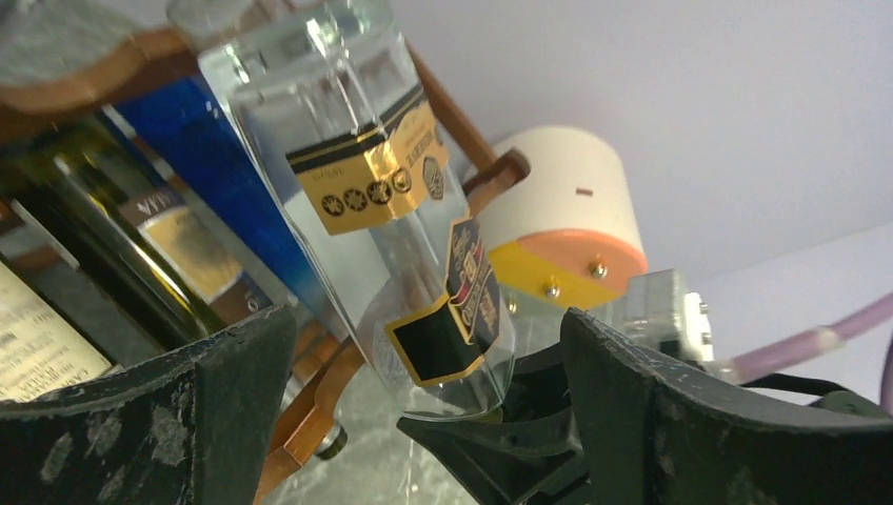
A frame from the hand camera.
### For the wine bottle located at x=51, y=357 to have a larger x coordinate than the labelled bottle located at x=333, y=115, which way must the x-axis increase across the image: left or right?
left

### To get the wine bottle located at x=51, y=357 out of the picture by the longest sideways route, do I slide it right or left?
right

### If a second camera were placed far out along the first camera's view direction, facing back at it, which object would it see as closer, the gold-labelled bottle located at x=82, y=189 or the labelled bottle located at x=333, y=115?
the gold-labelled bottle

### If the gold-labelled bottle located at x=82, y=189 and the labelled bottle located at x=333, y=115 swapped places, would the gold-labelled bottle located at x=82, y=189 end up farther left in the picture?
no

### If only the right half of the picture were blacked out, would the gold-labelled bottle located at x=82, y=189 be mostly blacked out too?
no

